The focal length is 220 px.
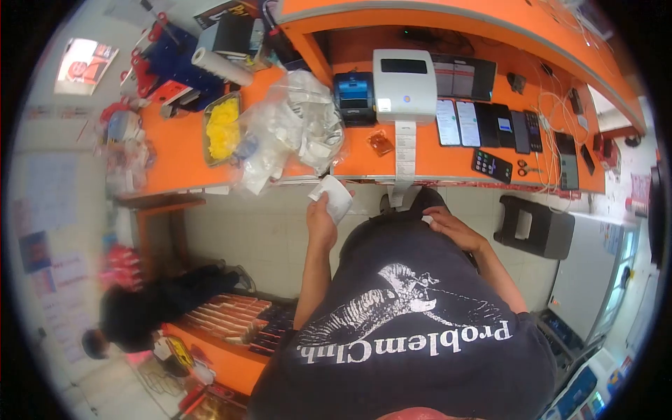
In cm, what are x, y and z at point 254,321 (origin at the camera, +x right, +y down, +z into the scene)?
(-58.1, 76.0, 132.8)

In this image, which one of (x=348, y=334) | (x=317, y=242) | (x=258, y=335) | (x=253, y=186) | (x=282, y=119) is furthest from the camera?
(x=258, y=335)

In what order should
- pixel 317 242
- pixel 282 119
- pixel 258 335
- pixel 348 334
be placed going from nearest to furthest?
pixel 348 334 < pixel 317 242 < pixel 282 119 < pixel 258 335

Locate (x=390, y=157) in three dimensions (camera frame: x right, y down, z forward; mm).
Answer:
(176, -188, 667)

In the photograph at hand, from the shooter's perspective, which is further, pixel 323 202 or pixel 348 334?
pixel 323 202

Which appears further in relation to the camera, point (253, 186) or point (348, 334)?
point (253, 186)

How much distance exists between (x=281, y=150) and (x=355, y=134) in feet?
0.813

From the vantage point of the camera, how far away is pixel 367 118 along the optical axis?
628 millimetres

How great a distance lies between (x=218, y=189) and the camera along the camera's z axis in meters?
1.000

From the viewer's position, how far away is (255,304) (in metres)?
1.516

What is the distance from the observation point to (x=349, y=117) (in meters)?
0.638

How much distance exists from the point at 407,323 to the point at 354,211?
51.46 inches

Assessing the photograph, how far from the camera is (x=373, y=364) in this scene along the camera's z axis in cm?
17.8

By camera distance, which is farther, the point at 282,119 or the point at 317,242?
the point at 282,119

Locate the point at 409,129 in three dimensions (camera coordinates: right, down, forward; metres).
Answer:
(0.216, -0.256, 0.573)

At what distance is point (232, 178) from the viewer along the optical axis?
0.729 m

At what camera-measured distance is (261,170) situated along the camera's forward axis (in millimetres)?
671

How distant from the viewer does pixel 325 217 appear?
1.546 ft

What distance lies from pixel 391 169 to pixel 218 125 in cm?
72.7

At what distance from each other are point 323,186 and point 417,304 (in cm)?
36.4

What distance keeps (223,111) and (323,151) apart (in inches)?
20.70

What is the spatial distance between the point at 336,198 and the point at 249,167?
13.21 inches

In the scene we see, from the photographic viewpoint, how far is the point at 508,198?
43.68 inches
